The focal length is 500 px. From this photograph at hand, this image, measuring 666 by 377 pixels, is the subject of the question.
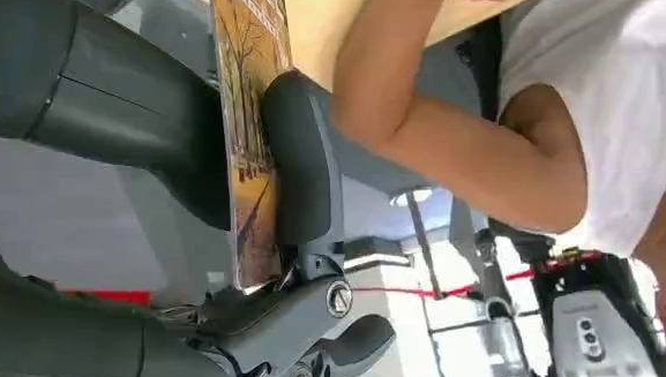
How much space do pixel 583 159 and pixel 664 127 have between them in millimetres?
106

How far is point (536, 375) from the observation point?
1862 mm

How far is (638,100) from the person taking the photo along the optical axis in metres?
0.670

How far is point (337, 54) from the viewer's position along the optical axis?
631 mm

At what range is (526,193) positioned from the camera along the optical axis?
2.144 feet

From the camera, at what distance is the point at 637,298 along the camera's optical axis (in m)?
1.730

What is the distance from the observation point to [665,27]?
696 mm

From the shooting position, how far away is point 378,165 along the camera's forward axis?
3708mm

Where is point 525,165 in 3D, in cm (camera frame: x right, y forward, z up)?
(24.0, 65.2, 2.8)

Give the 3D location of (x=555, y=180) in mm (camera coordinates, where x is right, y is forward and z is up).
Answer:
(280, 658, 10)

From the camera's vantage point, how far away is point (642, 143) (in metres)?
0.666
